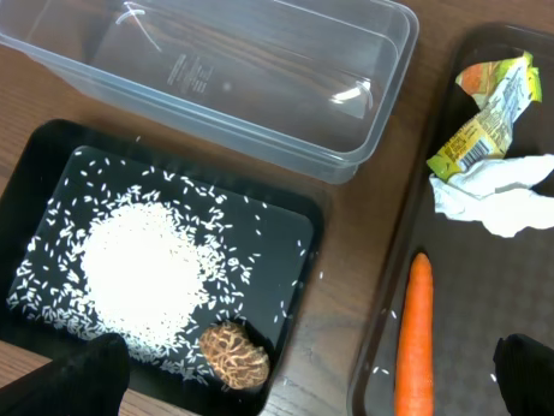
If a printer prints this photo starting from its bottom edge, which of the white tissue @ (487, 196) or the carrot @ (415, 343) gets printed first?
the carrot
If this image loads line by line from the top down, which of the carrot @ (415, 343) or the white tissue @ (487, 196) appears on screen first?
the white tissue
